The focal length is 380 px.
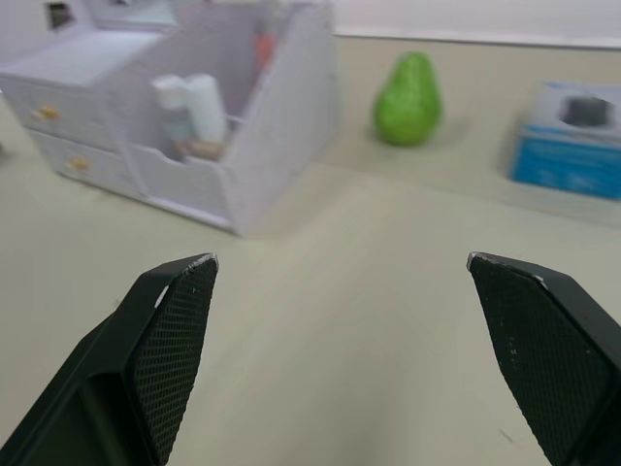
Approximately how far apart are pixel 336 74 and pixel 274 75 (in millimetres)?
106

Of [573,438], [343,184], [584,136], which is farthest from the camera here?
[343,184]

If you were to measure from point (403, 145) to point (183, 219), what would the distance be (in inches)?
9.19

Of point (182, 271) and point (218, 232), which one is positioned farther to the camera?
point (218, 232)

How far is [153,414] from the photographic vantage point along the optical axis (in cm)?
6.4

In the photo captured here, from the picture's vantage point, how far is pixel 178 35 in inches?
13.76

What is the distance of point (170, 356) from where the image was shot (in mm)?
71

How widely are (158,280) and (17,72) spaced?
1.361 ft

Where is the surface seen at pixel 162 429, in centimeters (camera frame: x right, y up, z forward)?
(-2.6, -3.5, 6.7)

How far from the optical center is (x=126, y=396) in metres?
0.06

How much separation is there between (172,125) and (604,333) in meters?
0.31

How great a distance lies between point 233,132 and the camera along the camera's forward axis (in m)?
0.29

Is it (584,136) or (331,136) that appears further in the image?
(331,136)

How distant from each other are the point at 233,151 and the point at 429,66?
22.0 cm

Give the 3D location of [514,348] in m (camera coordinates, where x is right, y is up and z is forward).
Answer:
(0.043, -0.026, 0.081)

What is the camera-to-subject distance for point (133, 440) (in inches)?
2.44

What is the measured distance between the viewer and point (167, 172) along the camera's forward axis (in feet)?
1.08

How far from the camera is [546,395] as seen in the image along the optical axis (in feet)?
0.23

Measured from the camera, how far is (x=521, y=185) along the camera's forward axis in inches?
13.02

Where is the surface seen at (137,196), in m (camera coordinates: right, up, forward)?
(-0.171, 0.032, 0.374)

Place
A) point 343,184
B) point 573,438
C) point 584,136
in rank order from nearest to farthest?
point 573,438 < point 584,136 < point 343,184

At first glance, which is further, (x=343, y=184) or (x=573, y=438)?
(x=343, y=184)

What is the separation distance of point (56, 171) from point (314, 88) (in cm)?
31.7
